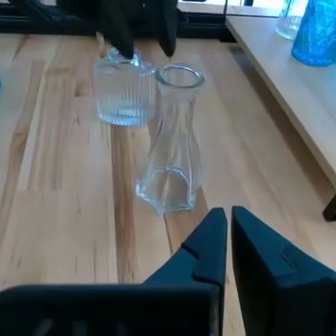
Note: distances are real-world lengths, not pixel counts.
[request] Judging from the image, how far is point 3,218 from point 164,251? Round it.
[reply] Best guess: 0.14 metres.
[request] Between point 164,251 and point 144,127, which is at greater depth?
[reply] Point 144,127, I'd say.
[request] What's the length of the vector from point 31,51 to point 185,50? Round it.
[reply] I'd say 0.24 metres.
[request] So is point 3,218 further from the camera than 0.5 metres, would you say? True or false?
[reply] False.
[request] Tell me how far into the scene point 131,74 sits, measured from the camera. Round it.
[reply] Depth: 0.33 metres.
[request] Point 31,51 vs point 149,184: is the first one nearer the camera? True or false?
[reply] False.
